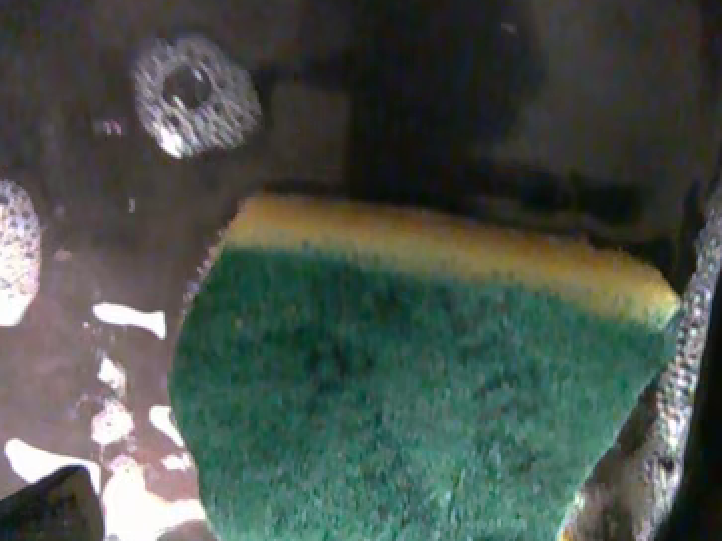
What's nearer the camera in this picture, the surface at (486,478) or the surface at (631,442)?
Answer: the surface at (486,478)
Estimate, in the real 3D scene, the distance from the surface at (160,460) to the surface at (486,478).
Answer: 7 cm
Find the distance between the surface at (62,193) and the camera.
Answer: 12 cm
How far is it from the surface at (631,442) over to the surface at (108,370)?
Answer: 10 cm
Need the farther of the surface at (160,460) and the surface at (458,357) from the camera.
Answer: the surface at (160,460)
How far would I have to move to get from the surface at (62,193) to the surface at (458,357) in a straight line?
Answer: 7 cm
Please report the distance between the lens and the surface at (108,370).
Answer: 13 cm
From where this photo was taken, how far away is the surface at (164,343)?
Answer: 12 cm
